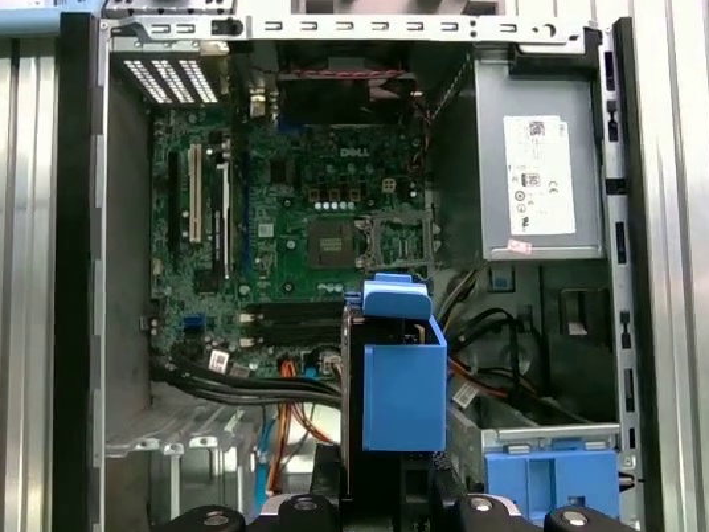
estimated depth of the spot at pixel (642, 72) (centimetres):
51.2
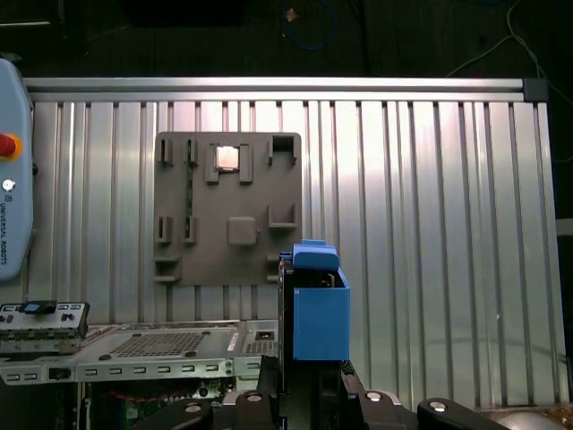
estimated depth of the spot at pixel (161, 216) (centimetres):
48.4
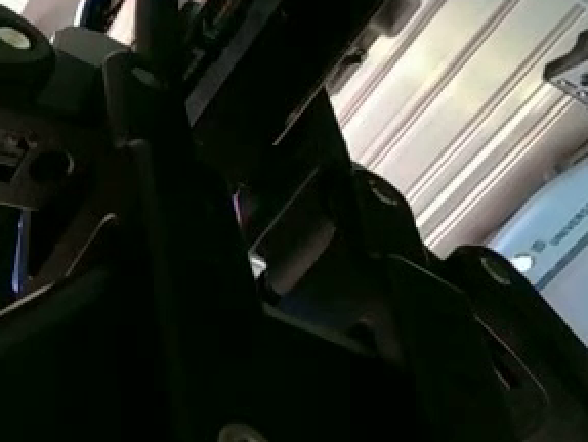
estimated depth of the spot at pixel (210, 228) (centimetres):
9.1
